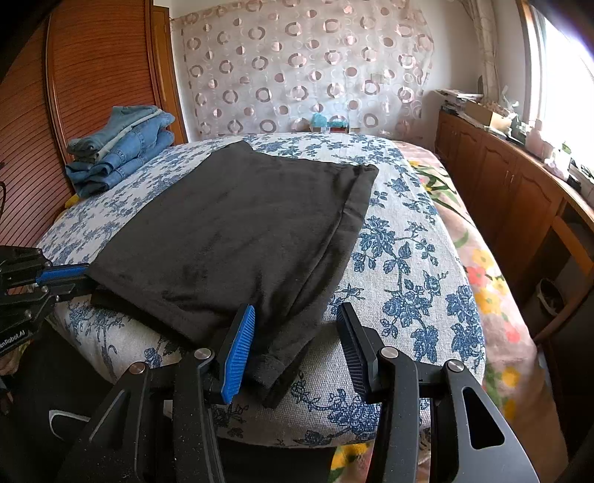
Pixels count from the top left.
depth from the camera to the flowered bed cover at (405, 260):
16.2 cm.
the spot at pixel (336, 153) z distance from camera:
33.1 cm.
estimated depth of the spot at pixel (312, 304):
12.7 cm.
